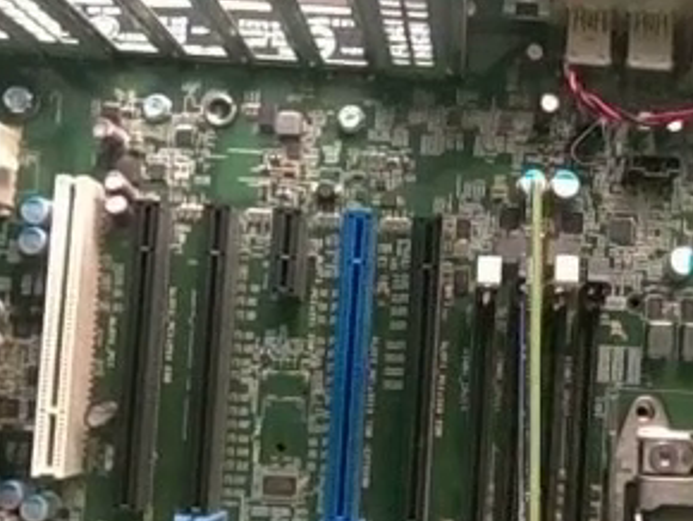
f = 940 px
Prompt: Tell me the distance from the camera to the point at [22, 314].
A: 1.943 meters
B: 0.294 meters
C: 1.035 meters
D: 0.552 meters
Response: B

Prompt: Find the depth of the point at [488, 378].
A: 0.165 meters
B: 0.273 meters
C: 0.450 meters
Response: B

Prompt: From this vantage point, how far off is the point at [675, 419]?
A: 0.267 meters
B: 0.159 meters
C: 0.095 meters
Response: A

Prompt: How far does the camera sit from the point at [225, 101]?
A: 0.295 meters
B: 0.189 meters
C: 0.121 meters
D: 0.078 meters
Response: A

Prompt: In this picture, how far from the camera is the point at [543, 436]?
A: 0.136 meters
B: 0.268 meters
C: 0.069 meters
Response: B

